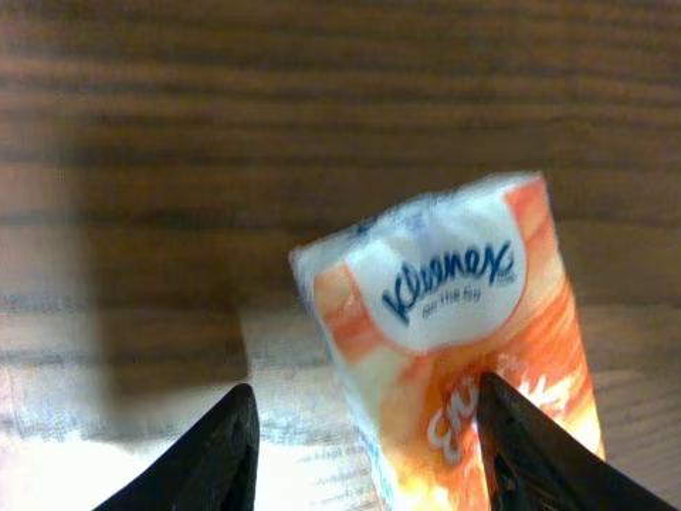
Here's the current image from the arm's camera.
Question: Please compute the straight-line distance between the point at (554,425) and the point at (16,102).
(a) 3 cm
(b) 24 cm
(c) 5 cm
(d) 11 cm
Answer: d

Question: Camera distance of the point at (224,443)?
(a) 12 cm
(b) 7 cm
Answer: b

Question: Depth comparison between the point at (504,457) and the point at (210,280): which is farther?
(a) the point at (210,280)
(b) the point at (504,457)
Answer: a

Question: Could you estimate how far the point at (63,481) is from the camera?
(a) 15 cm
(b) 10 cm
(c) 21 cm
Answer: b

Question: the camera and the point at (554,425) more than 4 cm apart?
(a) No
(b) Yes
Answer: b

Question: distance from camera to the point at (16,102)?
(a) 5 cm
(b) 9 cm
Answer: b

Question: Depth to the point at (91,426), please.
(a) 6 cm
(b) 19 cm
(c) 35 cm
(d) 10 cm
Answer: d

